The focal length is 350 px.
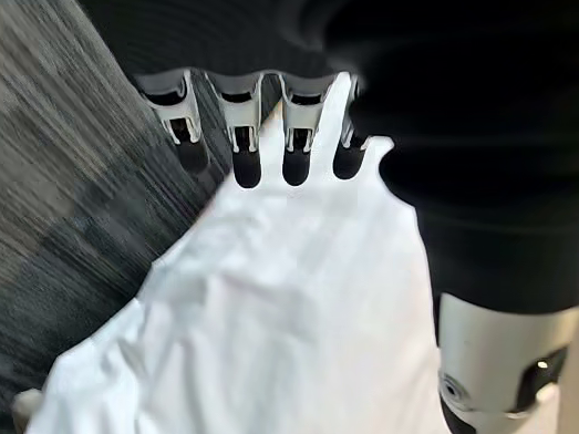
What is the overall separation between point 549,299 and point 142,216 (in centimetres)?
71.4

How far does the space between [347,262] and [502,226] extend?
0.25m

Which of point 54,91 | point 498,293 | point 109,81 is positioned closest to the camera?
point 498,293

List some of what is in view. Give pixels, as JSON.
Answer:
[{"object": "white sheet", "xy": [265, 357]}]

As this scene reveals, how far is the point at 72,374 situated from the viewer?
30.7cm

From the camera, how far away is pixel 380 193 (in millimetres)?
340

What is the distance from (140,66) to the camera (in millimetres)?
90

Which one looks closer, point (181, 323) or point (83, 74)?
point (181, 323)

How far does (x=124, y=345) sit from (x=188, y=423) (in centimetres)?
11.3

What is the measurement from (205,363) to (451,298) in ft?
0.87

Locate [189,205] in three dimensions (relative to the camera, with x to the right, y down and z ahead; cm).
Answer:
(-22.1, -2.4, 77.8)

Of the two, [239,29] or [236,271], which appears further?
[236,271]

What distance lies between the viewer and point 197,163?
173 mm

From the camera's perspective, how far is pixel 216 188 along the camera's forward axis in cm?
83.9

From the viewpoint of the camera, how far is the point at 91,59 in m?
0.60

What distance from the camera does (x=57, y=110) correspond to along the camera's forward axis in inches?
22.14

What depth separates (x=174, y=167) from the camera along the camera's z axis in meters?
0.74

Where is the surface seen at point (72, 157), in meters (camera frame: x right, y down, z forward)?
(-0.353, -0.094, 0.584)
